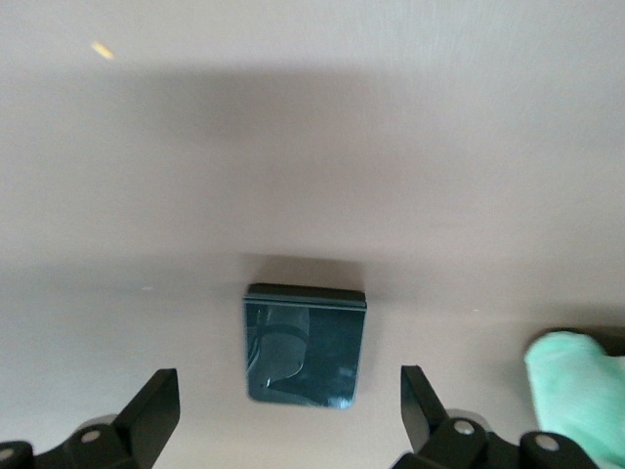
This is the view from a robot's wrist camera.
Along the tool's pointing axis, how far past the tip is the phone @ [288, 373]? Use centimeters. 8.0 cm
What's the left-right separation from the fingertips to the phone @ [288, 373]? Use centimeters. 0.6 cm to the left
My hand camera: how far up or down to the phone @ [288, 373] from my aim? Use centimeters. 4.0 cm down
